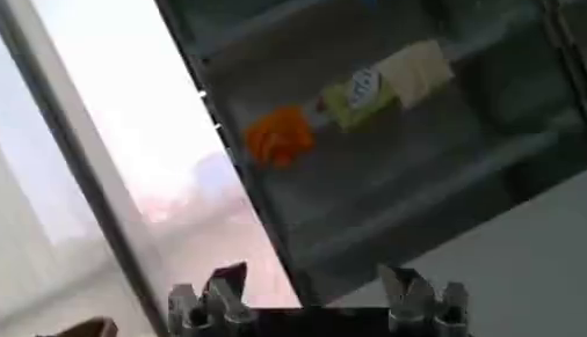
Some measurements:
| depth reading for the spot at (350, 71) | 5.1 ft |
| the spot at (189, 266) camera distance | 5.7 ft |
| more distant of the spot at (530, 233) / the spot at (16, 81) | the spot at (16, 81) |
